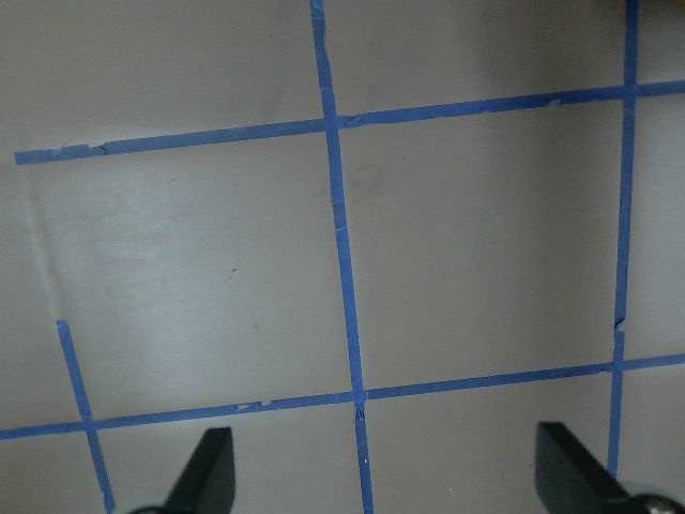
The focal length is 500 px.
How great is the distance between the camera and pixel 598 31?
0.377m

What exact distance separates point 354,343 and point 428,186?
149 mm

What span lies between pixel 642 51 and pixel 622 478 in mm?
391

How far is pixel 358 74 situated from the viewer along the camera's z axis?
0.380m

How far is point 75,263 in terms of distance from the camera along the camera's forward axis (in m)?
0.412

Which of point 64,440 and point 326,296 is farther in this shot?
point 64,440

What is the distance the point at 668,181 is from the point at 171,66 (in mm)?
407

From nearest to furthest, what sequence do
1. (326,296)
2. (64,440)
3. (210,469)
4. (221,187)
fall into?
1. (210,469)
2. (221,187)
3. (326,296)
4. (64,440)

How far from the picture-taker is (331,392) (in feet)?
1.475

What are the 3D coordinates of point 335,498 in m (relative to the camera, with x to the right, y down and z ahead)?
(-0.009, 0.233, 0.479)

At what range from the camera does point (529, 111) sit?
1.284 ft

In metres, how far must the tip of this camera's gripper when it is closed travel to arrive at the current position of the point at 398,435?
0.325

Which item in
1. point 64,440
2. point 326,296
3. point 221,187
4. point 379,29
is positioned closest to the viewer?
point 379,29

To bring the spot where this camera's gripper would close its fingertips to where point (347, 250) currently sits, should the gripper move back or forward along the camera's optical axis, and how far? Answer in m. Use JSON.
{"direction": "forward", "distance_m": 0.255}

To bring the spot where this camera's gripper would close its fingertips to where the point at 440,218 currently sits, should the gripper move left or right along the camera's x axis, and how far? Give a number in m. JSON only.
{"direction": "right", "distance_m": 0.067}

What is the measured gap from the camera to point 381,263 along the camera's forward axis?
0.420 m

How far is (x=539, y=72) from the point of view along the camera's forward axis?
1.259 ft

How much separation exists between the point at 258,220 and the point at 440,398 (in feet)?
0.754

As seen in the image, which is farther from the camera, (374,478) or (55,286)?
(374,478)

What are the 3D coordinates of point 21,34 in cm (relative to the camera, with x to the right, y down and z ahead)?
(-23.9, -16.5, 36.6)

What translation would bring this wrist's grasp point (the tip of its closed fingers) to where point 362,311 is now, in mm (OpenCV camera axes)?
(3, -11, 270)

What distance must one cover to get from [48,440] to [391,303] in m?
0.337

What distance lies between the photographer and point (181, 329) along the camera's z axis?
429 millimetres

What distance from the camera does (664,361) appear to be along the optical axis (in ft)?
1.486

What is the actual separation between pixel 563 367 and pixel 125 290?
391 millimetres

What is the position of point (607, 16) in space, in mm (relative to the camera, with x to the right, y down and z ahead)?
(199, -182, 375)
